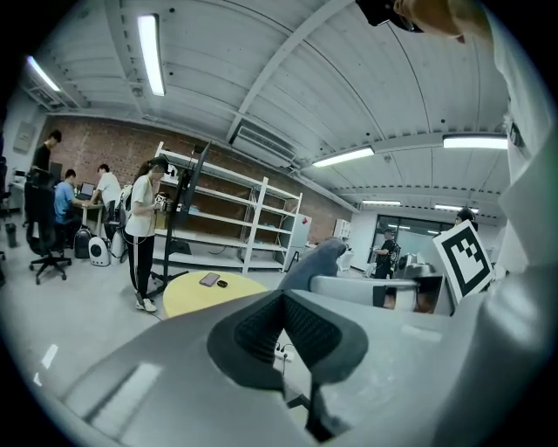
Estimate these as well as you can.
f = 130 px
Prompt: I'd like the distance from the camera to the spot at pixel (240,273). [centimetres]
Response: 236

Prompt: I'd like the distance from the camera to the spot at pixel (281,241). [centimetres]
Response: 323

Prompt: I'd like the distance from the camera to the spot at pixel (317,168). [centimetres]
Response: 325

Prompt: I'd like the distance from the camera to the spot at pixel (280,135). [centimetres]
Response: 213

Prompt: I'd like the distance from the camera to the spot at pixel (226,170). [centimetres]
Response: 206

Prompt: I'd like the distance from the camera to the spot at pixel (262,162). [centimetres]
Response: 291

